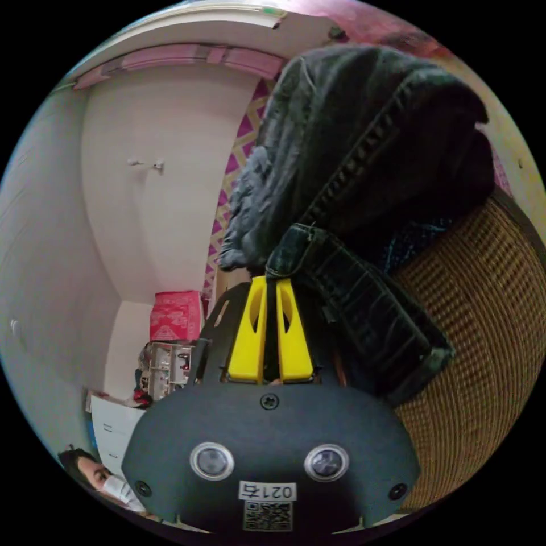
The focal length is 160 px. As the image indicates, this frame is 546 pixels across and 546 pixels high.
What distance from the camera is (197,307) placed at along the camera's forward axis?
265.5 centimetres

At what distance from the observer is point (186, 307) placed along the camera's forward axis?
261.7 cm

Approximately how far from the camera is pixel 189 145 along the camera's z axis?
115.2 centimetres

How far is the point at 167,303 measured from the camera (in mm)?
2564

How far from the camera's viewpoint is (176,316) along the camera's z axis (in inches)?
98.63

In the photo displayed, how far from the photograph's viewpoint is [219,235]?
6.574 ft

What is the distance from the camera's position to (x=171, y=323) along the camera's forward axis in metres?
2.430

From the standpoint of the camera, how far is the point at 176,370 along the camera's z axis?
226.4 cm
